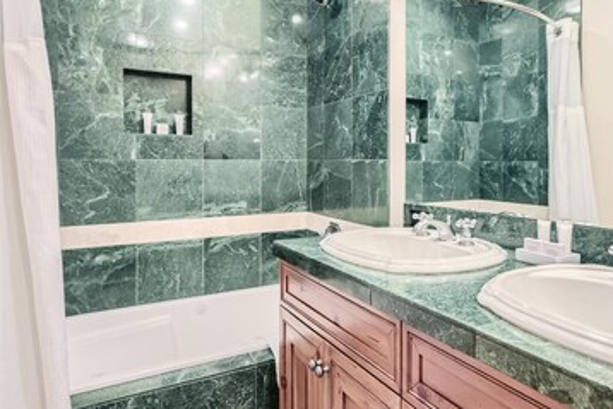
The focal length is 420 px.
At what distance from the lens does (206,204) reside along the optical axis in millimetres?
2420

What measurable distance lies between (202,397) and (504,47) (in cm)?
169

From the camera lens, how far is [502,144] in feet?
4.52

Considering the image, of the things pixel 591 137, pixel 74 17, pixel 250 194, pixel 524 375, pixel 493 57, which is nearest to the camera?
pixel 524 375

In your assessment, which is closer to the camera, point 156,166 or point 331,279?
point 331,279

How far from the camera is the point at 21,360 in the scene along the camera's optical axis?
1.25 metres

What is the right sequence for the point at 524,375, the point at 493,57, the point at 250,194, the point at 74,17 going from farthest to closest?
1. the point at 250,194
2. the point at 74,17
3. the point at 493,57
4. the point at 524,375

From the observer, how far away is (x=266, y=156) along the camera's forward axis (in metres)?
2.52

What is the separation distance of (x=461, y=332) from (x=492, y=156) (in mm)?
874

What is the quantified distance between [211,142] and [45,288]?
1.32m

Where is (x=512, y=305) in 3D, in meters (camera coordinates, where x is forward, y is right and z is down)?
(0.75, 0.39, 0.19)

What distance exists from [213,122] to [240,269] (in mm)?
849

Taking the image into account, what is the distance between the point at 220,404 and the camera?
1.74m

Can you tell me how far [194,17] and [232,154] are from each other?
2.47 ft

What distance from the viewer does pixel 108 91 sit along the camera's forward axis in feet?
7.15

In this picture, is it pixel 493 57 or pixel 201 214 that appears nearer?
pixel 493 57

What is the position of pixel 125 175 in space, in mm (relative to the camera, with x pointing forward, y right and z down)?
(2249, -864, -161)

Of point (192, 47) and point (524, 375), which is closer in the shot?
point (524, 375)

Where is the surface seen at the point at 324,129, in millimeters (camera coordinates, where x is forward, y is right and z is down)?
(2366, 124, -440)

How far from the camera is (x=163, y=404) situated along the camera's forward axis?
165 centimetres

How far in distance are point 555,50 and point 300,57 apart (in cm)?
165

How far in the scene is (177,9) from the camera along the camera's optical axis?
224 centimetres

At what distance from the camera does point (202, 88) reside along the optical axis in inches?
91.7
